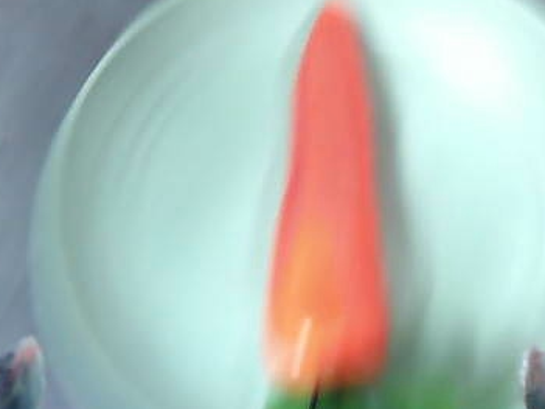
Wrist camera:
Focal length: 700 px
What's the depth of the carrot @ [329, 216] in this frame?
It's 22.8 cm away.
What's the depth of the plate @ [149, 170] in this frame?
It's 28.3 cm away.
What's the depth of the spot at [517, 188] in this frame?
It's 23.6 cm away.
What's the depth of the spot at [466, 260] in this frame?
It's 24.1 cm away.
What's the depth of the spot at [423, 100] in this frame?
It's 25.7 cm away.
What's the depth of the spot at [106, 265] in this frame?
It's 27.9 cm away.
